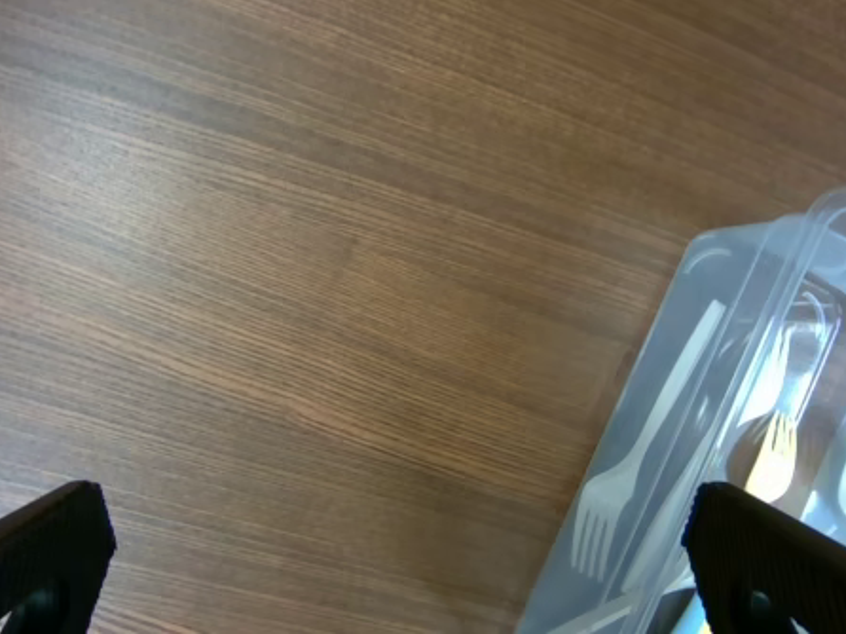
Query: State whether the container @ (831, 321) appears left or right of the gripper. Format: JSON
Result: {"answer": "right"}
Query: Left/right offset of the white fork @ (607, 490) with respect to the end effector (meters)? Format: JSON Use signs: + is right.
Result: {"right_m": 0.115}
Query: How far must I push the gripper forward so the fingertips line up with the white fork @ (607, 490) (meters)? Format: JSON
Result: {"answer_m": 0.193}
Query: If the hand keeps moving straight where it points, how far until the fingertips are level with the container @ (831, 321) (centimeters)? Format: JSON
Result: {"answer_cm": 24.6}
